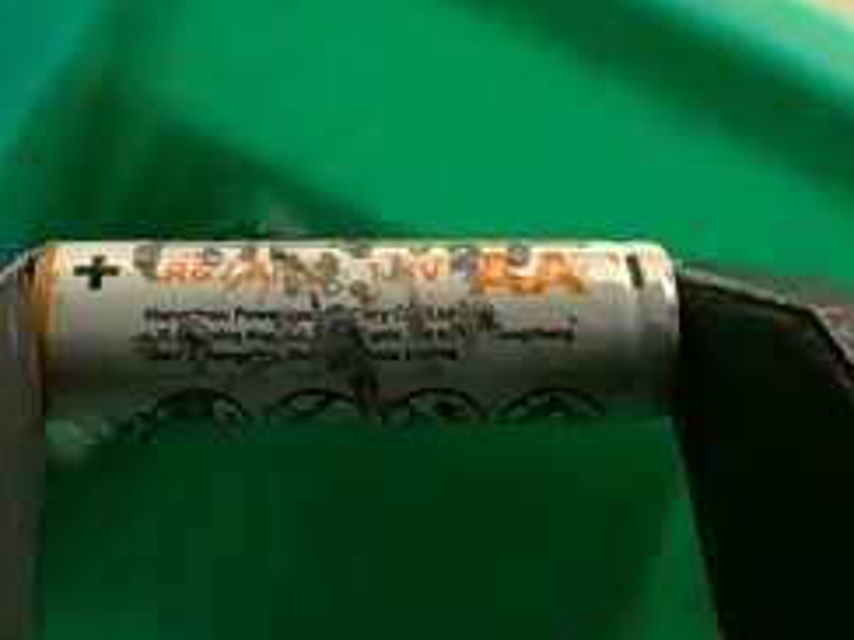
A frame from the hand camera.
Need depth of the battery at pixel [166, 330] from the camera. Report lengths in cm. Along the camera's viewing axis, the battery at pixel [166, 330] is 10.0 cm out.
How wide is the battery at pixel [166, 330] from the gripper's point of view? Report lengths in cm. The width of the battery at pixel [166, 330] is 1.3 cm.
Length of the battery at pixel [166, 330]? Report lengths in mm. The longest visible dimension of the battery at pixel [166, 330] is 45 mm.
